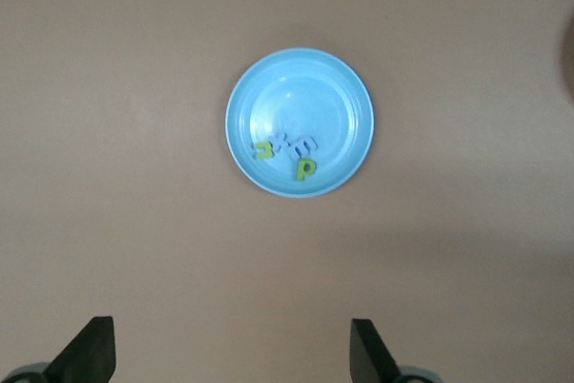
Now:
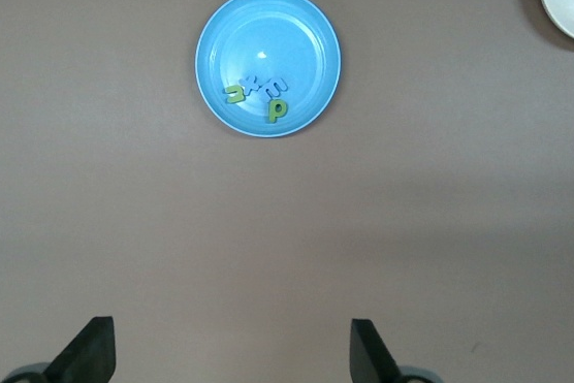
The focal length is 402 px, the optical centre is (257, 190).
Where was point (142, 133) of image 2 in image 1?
[168, 182]
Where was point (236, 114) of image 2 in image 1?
[263, 169]
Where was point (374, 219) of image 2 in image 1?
[396, 283]
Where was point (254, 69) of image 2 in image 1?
[284, 126]
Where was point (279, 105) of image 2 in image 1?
[307, 165]
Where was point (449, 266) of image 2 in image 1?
[471, 336]
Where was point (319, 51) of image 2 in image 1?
[352, 113]
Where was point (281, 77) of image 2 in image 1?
[311, 136]
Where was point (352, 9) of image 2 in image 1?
[388, 72]
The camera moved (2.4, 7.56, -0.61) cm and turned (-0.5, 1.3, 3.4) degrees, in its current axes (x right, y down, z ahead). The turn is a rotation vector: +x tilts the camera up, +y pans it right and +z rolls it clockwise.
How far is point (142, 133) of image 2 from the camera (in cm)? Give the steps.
In image 1: (168, 182)
Lens distortion: small
With the camera's turn undone = (168, 182) rotated by (0.5, -1.3, -3.4) degrees = (158, 184)
Disparity in y = 184 - 133 = 51 px
Pixels from centre = 184 - 190 = -6 px
Depth = (focal length * move down - pixels from centre * move ahead) / disparity = (402 * 7.56 - (-6) * (-0.61)) / 51 = (3039.12 - 3.66) / 51 = 3035.46 / 51 = 59.5 cm
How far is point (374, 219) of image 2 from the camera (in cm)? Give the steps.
In image 1: (396, 283)
Lens distortion: small
With the camera's turn undone = (396, 283) rotated by (0.5, -1.3, -3.4) degrees = (391, 271)
Disparity in y = 271 - 219 = 52 px
Pixels from centre = 271 - 190 = 81 px
Depth = (focal length * move down - pixels from centre * move ahead) / disparity = (402 * 7.56 - 81 * (-0.61)) / 52 = (3039.12 - (-49.41)) / 52 = 3088.53 / 52 = 59.4 cm
